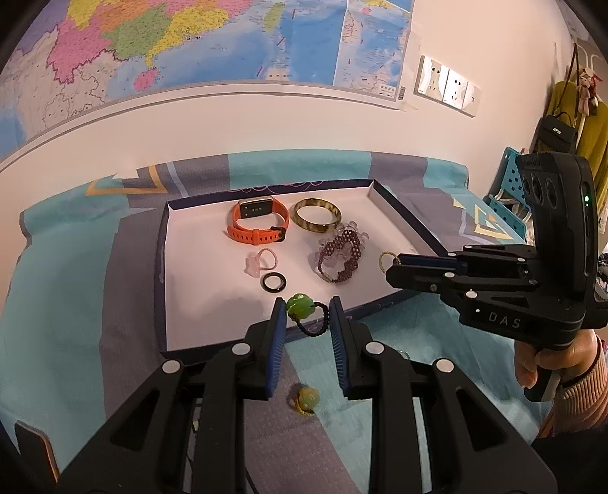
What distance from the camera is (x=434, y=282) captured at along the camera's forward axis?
0.14 metres

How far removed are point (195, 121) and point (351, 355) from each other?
334 mm

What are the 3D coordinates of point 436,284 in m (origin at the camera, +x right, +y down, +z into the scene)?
(0.086, 0.026, 0.136)

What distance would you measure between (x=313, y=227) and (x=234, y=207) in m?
0.10

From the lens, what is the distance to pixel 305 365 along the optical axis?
0.16m

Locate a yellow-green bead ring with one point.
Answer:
[305,397]

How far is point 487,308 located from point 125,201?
1.397 feet

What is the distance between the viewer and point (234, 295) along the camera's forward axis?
0.651ft

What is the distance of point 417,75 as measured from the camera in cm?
32.1

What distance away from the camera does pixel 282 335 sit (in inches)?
3.84

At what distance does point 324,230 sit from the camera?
0.27 meters

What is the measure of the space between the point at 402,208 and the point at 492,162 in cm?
64.8

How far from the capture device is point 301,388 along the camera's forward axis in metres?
0.14

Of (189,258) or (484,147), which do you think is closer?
(189,258)

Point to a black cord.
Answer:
(301,306)

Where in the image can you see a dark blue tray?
(160, 266)

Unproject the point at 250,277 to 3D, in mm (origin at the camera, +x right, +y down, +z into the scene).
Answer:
(-52, 31, 216)

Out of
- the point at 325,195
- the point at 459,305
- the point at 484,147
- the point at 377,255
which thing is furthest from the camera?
the point at 484,147

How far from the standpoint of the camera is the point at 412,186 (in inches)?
18.41

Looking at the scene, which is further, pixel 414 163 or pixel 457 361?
pixel 414 163
